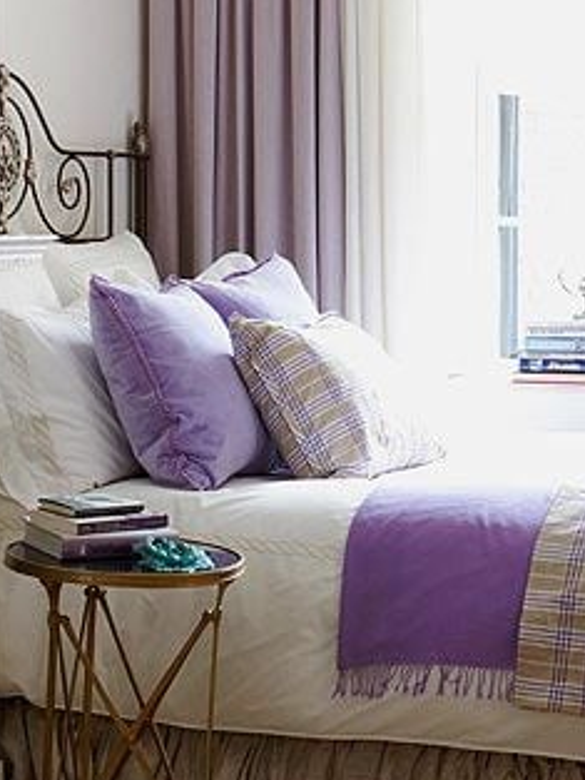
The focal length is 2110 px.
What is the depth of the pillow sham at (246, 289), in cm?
492.2
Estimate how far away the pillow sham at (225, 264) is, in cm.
523.4
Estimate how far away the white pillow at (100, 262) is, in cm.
527.3
